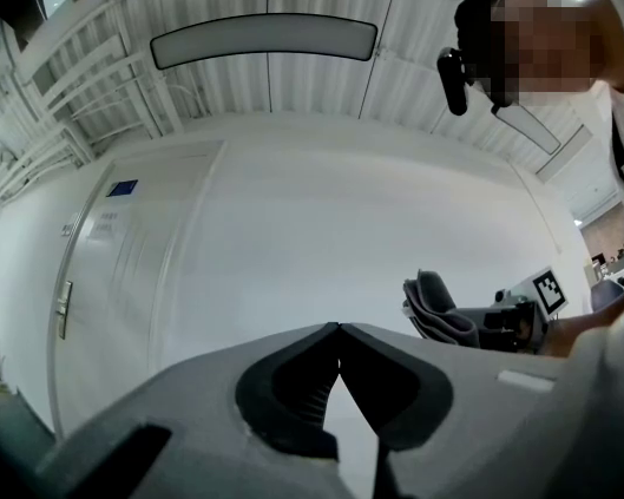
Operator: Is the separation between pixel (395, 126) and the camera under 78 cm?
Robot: No
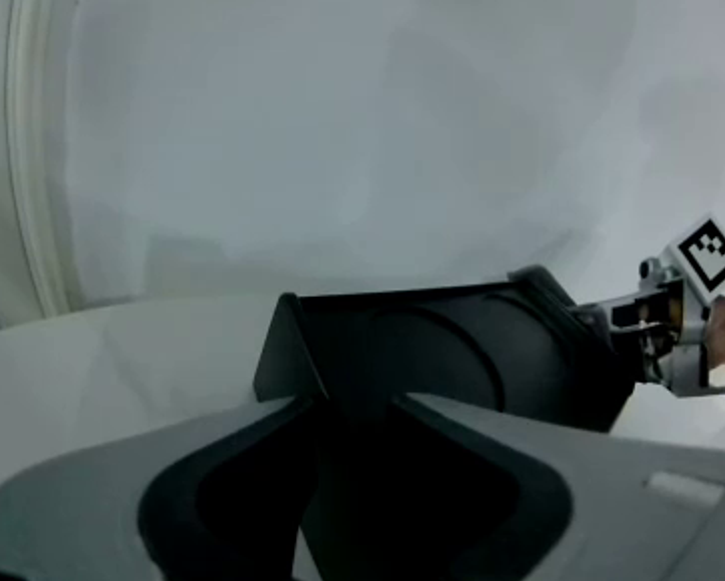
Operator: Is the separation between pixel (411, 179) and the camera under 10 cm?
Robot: No
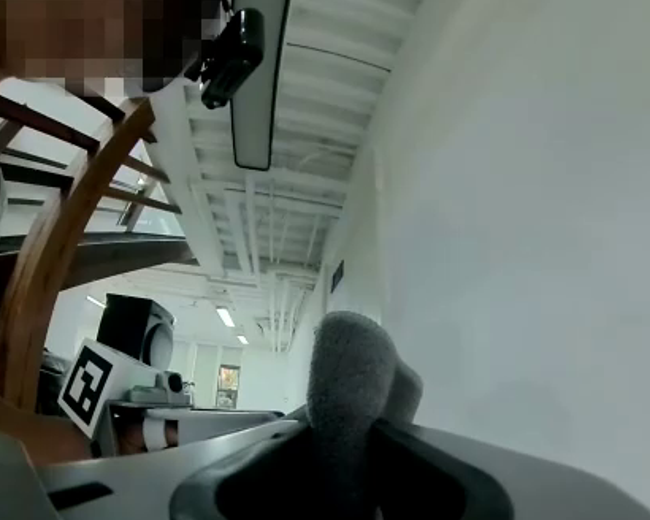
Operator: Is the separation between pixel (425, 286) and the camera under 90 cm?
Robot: Yes
